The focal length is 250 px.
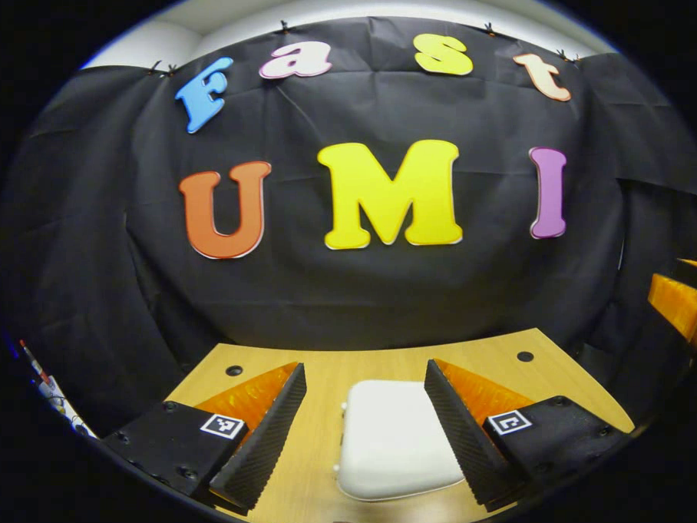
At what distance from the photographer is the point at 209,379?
0.49 m

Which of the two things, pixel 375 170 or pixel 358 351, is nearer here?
pixel 375 170

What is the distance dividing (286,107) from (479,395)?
0.70 metres

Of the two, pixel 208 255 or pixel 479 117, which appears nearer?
pixel 479 117

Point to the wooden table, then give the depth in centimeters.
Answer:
(370, 366), 56.6 centimeters

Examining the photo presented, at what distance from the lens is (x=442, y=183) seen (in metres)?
0.48

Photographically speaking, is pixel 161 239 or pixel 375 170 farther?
pixel 161 239

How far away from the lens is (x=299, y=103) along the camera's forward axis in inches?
19.16

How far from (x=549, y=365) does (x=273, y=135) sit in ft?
3.25

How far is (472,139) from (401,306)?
0.49 m

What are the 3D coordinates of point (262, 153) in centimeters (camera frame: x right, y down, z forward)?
(-22.0, -30.5, 53.0)

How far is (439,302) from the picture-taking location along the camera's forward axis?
1.854 ft

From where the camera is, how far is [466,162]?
1.510 ft

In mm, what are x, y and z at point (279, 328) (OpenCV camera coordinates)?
(-195, 209, 635)

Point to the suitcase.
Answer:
(392,440)

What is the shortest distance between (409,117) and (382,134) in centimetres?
8.2

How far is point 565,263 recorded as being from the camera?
48.0 cm

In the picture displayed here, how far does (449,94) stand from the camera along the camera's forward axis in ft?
1.40

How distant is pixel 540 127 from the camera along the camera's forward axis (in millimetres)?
397
